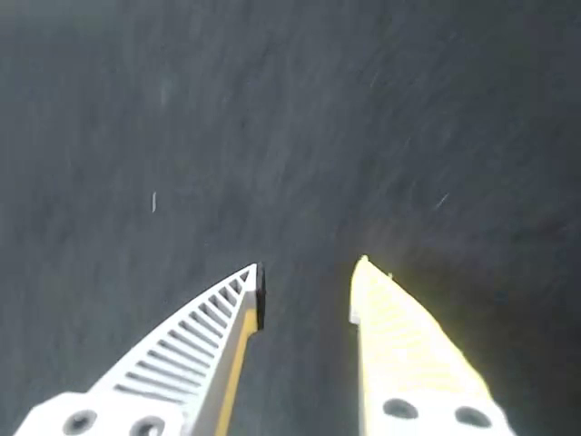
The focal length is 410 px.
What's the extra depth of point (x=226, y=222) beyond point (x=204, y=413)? 0.095 m
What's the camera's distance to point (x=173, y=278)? 0.173 m
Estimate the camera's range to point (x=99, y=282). 0.182 m
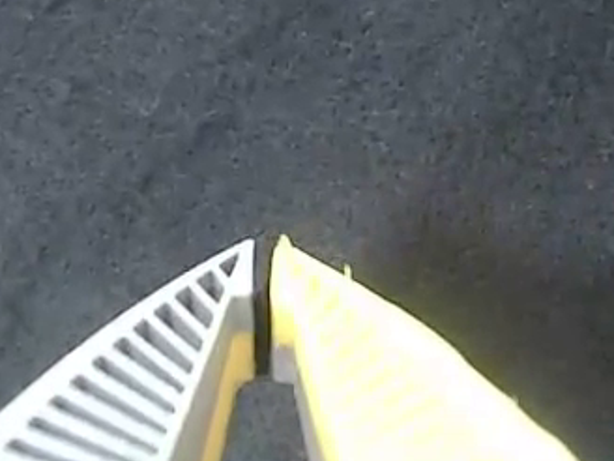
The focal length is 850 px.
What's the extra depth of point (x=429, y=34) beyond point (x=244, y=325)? 0.033 m
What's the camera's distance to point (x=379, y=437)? 0.093 m
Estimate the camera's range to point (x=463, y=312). 0.145 m
